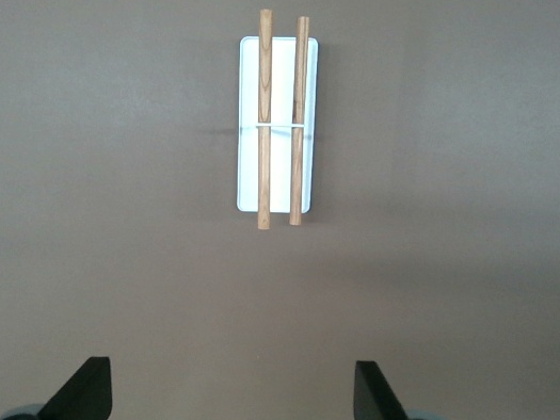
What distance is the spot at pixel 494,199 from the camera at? Its depth is about 62.0 cm.
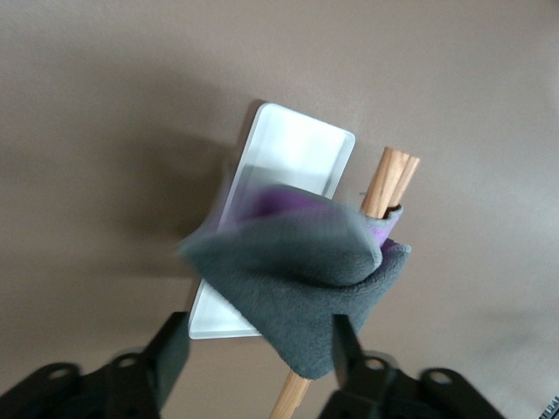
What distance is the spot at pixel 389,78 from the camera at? Its depth is about 32.8 cm.
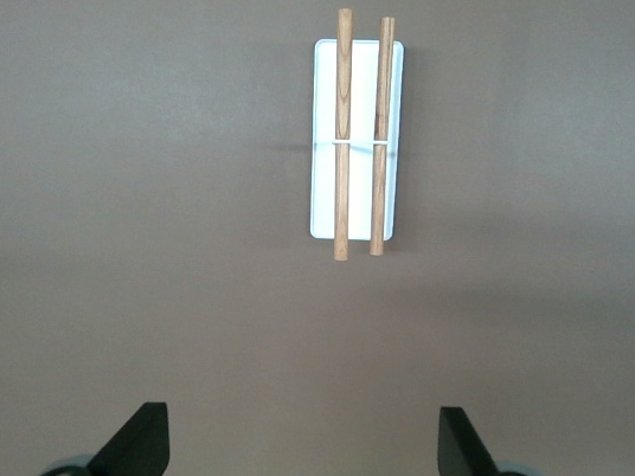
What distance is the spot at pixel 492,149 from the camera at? Its depth is about 57.2 cm.
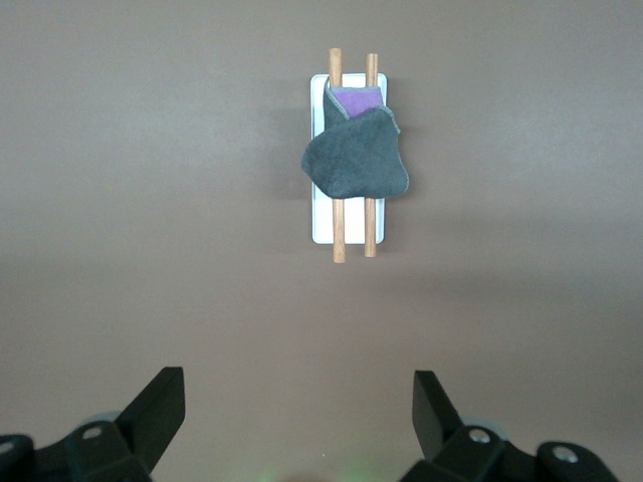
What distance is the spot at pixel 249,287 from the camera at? Its depth is about 61.2 cm.
